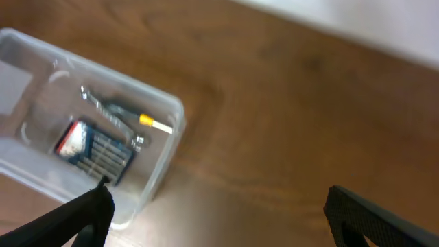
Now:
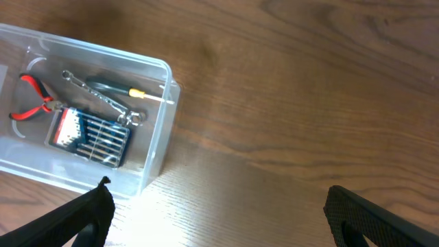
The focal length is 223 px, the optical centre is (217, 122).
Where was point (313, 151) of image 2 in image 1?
[303, 188]
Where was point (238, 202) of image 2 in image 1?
[230, 234]
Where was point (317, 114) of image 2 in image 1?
[307, 152]
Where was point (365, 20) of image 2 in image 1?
[350, 72]
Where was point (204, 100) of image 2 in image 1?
[203, 133]
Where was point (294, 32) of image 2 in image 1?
[288, 77]
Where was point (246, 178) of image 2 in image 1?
[239, 210]
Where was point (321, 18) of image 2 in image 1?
[312, 67]
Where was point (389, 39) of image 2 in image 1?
[371, 89]
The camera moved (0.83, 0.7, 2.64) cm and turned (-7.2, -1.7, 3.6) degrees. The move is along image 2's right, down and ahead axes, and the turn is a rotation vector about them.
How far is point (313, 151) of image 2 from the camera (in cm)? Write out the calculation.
In image 1: (303, 188)
Lens distortion: small
Without the rotation = (303, 188) rotated by (7.2, 1.7, -3.6) degrees = (311, 154)
Shift in y = 154 - 151 = 3 px, too small to triangulate
Estimated depth ~ 35.1 cm
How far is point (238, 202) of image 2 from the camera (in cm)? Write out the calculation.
In image 1: (230, 234)
Lens distortion: small
Without the rotation = (230, 234) rotated by (7.2, 1.7, -3.6) degrees = (242, 200)
Shift in x = 242 - 238 = 4 px, too small to triangulate
Estimated depth ~ 35.6 cm
